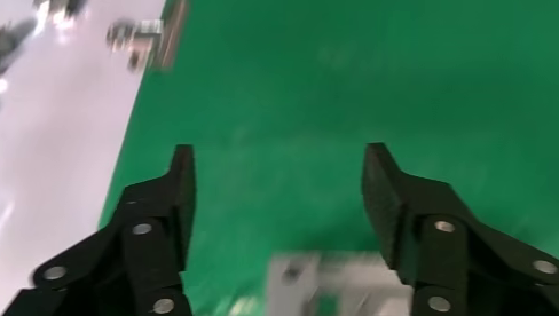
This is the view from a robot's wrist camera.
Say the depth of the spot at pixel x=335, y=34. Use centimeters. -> Approximately 34.4cm.
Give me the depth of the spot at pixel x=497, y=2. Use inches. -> Depth: 12.6in.
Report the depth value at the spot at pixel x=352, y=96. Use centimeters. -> 31.3cm.
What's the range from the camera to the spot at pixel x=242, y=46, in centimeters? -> 36.2cm from the camera.
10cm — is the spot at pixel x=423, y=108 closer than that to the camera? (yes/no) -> no
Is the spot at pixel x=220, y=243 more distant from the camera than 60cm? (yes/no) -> no
